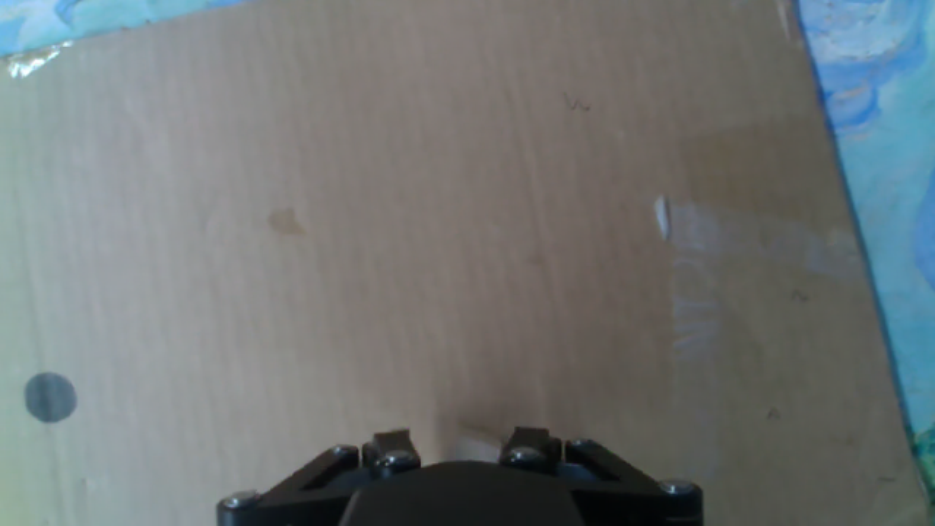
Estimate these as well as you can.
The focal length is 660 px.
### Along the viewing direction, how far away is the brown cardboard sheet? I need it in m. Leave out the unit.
0.288

